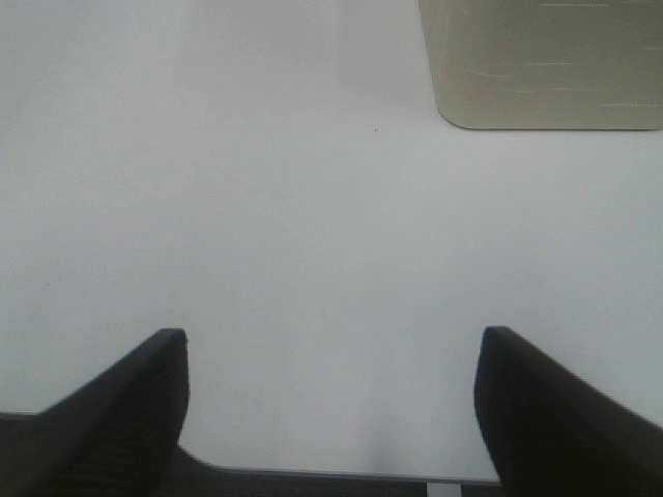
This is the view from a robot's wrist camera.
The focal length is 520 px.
From this vantage point, how far off is the surface at [119, 91] (mm)? Answer in a sentence. Answer: In camera coordinates, the surface at [119, 91] has a depth of 472 millimetres.
Depth of the beige box at [539, 62] from the viewer (mm)? Answer in a sentence. Answer: The estimated depth of the beige box at [539, 62] from the camera is 386 millimetres.
How far from the camera would you say the surface at [532, 463] is (mm)? Answer in a sentence. Answer: The distance between the camera and the surface at [532, 463] comes out to 94 millimetres.
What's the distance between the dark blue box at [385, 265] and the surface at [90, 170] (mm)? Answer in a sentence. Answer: I can't tell, because I don't see any dark blue box.
